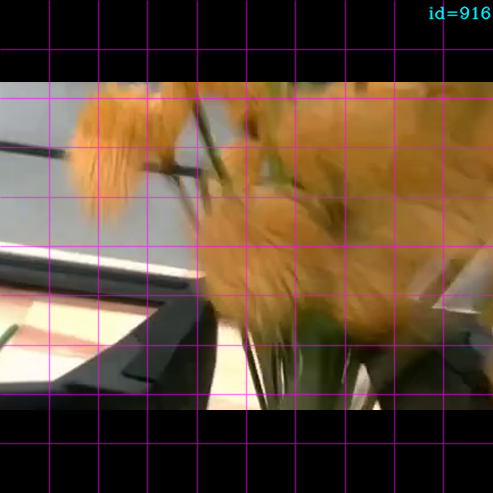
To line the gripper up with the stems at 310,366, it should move 0.002 m right and 0.001 m down.
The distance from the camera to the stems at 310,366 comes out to 0.084 m.
